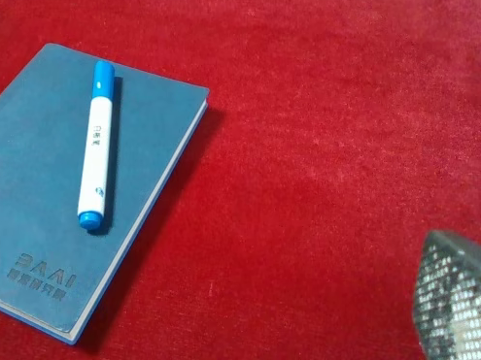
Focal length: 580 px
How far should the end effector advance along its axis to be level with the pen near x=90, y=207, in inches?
approximately 9.1 in
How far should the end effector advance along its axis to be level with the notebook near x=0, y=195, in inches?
approximately 10.2 in
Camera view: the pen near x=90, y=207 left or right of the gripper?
left
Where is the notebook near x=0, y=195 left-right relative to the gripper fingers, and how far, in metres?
left by 0.119 m
